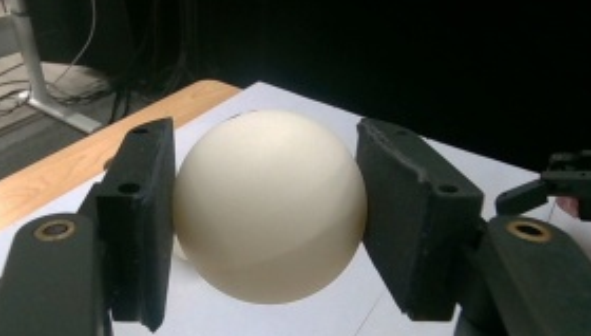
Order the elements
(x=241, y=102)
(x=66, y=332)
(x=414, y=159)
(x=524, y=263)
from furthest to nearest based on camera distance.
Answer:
1. (x=241, y=102)
2. (x=414, y=159)
3. (x=524, y=263)
4. (x=66, y=332)

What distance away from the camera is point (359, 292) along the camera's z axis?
0.37 m

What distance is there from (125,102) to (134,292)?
207.8 centimetres

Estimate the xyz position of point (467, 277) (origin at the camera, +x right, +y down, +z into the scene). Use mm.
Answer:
(30, 19, 83)

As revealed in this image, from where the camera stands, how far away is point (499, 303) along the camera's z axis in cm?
7.1

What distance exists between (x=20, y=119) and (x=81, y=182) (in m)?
1.66

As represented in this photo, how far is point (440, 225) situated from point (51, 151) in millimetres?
1840

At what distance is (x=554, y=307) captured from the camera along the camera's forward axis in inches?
2.53

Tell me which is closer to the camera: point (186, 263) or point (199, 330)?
point (199, 330)

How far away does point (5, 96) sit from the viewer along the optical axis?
1.96m

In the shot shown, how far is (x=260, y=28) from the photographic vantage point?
150.7 cm

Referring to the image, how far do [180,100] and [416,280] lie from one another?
2.003 ft

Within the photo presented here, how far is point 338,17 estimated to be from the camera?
51.93 inches

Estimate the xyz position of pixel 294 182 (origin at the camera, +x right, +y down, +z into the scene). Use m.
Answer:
(-0.001, 0.003, 0.101)

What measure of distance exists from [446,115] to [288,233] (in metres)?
1.20

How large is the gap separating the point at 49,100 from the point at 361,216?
83.12 inches

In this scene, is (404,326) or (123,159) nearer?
(123,159)

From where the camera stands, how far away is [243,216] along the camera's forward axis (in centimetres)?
9.8

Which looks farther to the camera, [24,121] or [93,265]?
[24,121]

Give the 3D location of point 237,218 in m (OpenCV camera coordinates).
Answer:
(-0.013, 0.011, 0.098)

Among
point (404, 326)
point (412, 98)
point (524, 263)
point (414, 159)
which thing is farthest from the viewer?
point (412, 98)

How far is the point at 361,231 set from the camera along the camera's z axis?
4.37 inches

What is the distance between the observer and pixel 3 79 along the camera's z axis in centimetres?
211.0
